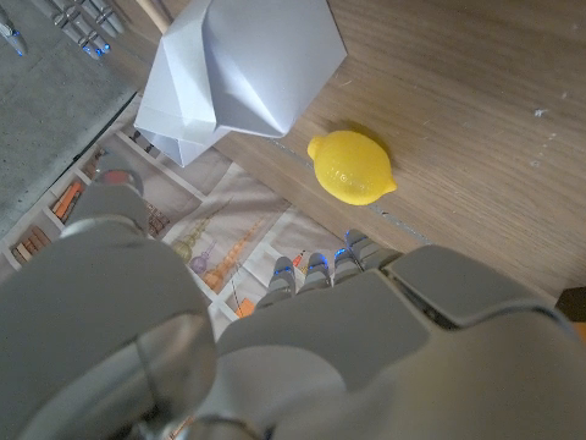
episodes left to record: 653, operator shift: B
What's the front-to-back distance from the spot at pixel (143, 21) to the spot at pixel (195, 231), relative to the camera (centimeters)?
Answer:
Approx. 29.0 centimetres
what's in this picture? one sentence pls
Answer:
A wrist-camera view of grey robotic hands near a lemon and a white folded object on a wooden surface, with a printed sheet beside it.
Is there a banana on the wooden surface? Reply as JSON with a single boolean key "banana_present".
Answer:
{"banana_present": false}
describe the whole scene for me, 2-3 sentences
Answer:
A yellow lemon sits on a wood-grain surface next to a white, folded, paper-like object. Grey robot hands with blue-marked fingertips are in view, over a printed cloth or sheet showing compartments and what look like orange vegetables. A patch of grey floor shows at the top left.
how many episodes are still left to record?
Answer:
653 episodes
